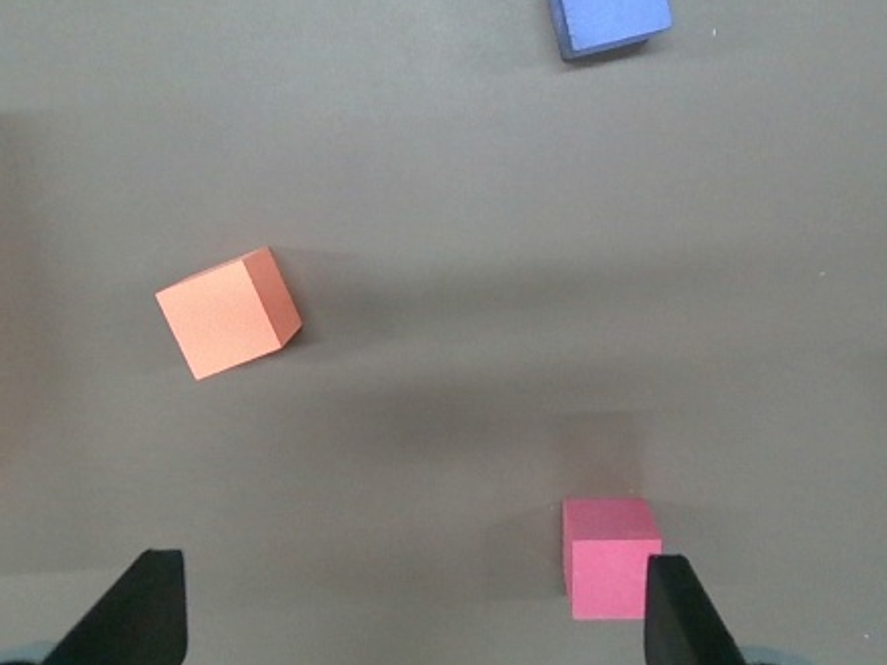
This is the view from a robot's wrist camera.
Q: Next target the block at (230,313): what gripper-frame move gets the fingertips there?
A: left 5.3 inches; up 0.5 inches; forward 12.4 inches
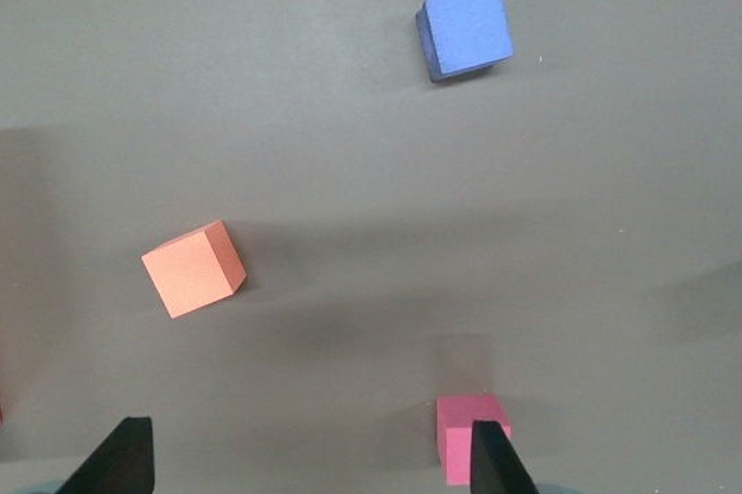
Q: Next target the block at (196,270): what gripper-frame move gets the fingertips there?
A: left 4.6 inches; up 0.1 inches; forward 11.4 inches
